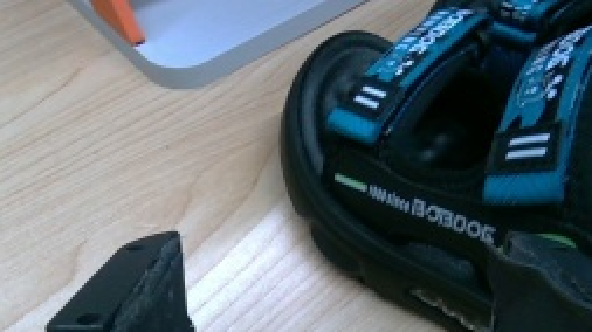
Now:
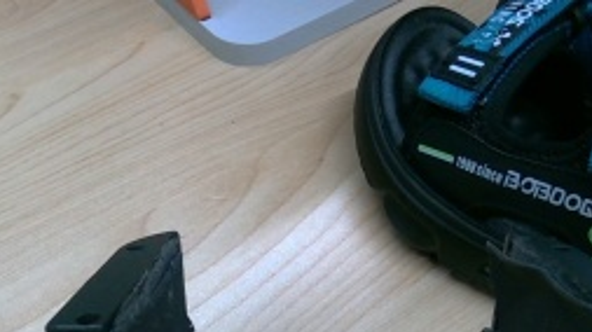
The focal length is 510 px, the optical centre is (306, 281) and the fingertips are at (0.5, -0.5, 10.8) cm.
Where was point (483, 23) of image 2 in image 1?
[390, 50]
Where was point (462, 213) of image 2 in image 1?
[381, 239]
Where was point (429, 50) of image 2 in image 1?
[350, 75]
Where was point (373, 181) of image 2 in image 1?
[299, 208]
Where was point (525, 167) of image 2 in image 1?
[428, 195]
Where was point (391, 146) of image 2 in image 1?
[312, 174]
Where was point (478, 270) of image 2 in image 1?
[404, 292]
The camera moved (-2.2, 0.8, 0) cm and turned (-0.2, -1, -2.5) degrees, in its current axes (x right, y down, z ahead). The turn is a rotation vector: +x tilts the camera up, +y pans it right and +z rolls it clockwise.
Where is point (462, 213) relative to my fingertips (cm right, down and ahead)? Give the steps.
Same point in image 1: (381, 239)
Lens distortion: small
Without the rotation = (381, 239) rotated by (0.2, 1, 2.5) degrees = (392, 241)
Disparity in x = 392 - 462 = -70 px
Pixels from centre = 392 - 306 = 86 px
Depth = (focal length * move right - pixels from centre * move ahead) / disparity = (510 * (-2.2) - 86 * 0) / (-70) = (-1122 - 0) / (-70) = -1122 / (-70) = 16.0 cm
Right of the camera = (x - centre x) * depth / focal length = (462 - 306) * 16.0 / 510 = 4.9 cm
Down from the camera = (y - centre y) * depth / focal length = (213 - 281) * 16.0 / 510 = -2.1 cm
Offset = (right, down, depth) - fingertips = (4.9, -2.1, 16.0) - (0.5, -0.5, 10.8) = (4.4, -1.6, 5.2) cm
If I closed now, would that point be between the fingertips? no
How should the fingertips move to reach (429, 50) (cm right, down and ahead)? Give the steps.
Same point in image 1: (350, 75)
Lens distortion: small
Without the rotation = (350, 75) rotated by (0.2, 1, 2.5) degrees = (368, 75)
Disparity in x = 368 - 429 = -61 px
Pixels from centre = 368 - 306 = 62 px
Depth = (focal length * move right - pixels from centre * move ahead) / disparity = (510 * (-2.2) - 62 * 0) / (-61) = (-1122 - 0) / (-61) = -1122 / (-61) = 18.4 cm
Right of the camera = (x - centre x) * depth / focal length = (429 - 306) * 18.4 / 510 = 4.4 cm
Down from the camera = (y - centre y) * depth / focal length = (50 - 281) * 18.4 / 510 = -8.3 cm
Offset = (right, down, depth) - fingertips = (4.4, -8.3, 18.4) - (0.5, -0.5, 10.8) = (3.9, -7.8, 7.6) cm
If I closed now, would that point be between the fingertips? no
